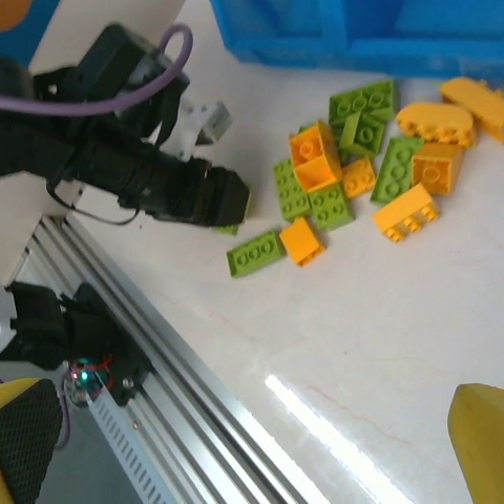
### Suppose a robot must pull the translucent blue plastic tray at (418, 49), not push it, so it lines up with the image centre. Which side of the translucent blue plastic tray at (418, 49) should the gripper hold, left or right?
left

### Would the claim 'the orange lego at (413, 209) sits to the left of the lime green brick at (261, 251) from the camera's view' be a mistake?
yes

### Moving sideways, through which edge could the lime-green brick at (331, 209) leave the frame only after the longer trip: right or left?
left

### In a 180-degree rotated copy of this photo, is the gripper to the left of the orange lego at (413, 209)?
no

### Left or right: which direction should I push the translucent blue plastic tray at (418, 49) to widen its gap from the photo's centre line?
right

### For someone standing in front of the camera and facing it, is the lime-green brick at (331, 209) to their left or right?
left

